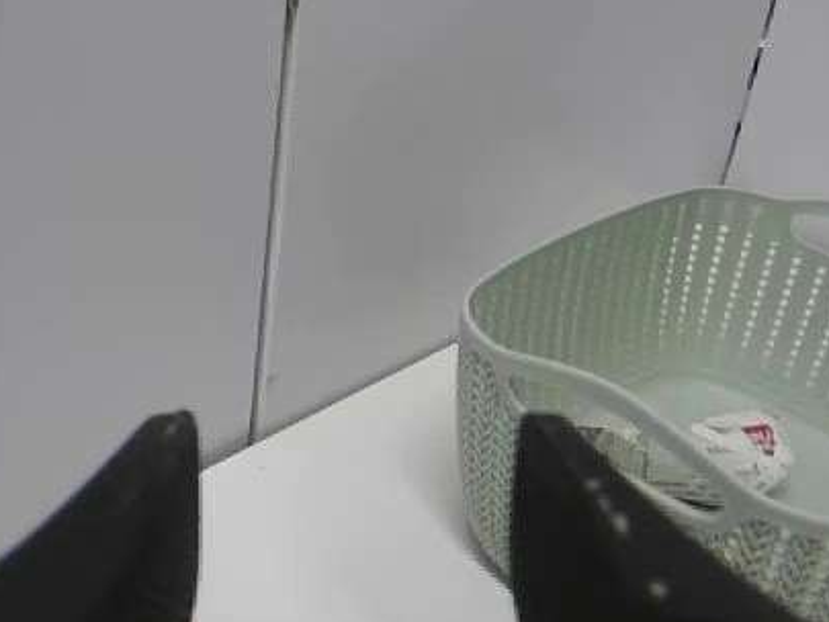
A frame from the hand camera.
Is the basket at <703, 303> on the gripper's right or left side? Right.
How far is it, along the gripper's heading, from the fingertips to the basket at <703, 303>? 33.2 cm.
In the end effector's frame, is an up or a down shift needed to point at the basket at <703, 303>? Down.
